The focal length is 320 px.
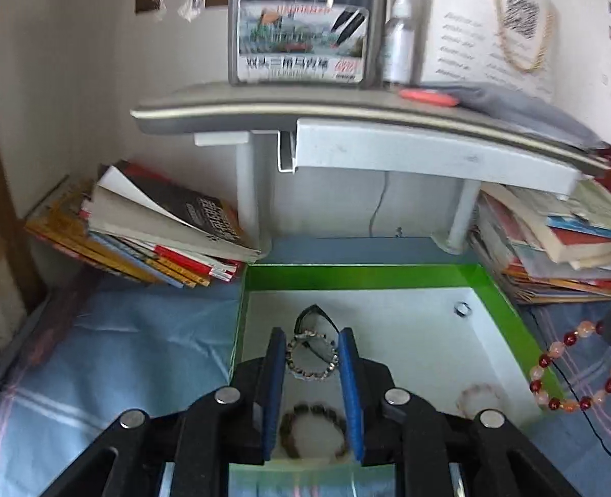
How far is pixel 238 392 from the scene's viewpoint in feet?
0.26

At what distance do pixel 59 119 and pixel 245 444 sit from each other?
0.52 metres

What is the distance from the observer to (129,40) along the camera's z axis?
33.3cm

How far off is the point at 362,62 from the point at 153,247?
31.2cm

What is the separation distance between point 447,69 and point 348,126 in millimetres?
243

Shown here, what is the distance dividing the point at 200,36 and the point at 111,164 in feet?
0.81

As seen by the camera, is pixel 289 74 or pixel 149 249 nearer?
pixel 289 74

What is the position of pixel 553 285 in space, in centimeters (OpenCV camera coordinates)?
(38.2, 5.4, 37.3)

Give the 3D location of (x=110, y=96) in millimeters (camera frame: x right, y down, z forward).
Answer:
(-298, -233, 374)

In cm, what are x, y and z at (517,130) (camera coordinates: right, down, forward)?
(17.4, -9.9, 20.4)

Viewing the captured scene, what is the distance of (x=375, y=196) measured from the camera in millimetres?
520

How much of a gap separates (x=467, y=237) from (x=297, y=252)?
0.30 m

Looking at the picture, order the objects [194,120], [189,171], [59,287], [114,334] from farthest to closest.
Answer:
[189,171] > [59,287] > [114,334] > [194,120]

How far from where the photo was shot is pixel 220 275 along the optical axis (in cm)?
39.0

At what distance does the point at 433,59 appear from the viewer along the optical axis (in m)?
0.30

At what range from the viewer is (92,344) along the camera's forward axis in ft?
0.96

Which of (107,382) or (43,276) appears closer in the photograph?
(107,382)

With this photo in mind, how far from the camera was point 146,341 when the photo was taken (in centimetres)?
30.7

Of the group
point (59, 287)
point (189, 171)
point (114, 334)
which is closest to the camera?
point (114, 334)

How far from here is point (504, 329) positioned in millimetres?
286

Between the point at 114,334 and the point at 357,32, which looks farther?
the point at 114,334

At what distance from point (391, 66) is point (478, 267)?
9.98 inches

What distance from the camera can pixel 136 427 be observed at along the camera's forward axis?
62 mm
